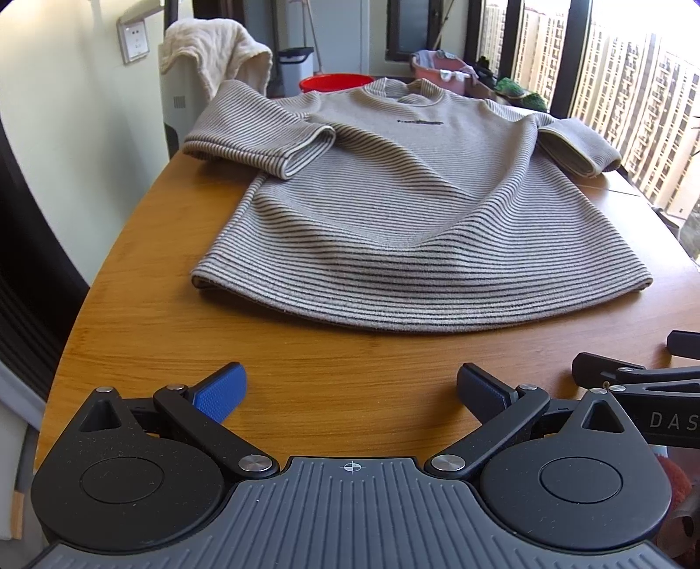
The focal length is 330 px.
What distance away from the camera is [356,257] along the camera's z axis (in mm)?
188

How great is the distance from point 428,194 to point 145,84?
729 mm

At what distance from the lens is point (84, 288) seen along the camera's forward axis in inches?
16.82

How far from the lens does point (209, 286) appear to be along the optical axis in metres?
0.19

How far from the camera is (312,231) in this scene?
0.20 metres

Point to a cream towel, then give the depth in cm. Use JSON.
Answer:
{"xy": [219, 53], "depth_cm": 40.5}

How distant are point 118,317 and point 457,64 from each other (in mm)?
2457

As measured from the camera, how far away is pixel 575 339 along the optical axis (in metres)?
0.16

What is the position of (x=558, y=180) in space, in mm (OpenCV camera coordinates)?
(207, -108, 266)

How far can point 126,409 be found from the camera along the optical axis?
0.228ft

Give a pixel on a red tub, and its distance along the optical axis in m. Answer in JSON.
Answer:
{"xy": [335, 82], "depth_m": 1.297}

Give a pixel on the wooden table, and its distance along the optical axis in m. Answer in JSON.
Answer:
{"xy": [306, 372], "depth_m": 0.157}

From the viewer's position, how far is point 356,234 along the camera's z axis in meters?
0.20

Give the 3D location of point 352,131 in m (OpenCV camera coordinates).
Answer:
(0.002, -0.149, 0.285)

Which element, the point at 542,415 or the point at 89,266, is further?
the point at 89,266

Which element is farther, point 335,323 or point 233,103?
point 233,103

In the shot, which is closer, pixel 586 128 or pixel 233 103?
pixel 233 103

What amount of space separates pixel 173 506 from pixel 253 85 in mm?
689

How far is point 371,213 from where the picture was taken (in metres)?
0.23

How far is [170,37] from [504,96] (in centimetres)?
181.1

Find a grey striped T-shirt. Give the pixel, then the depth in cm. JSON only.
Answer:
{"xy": [394, 210], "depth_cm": 23.0}
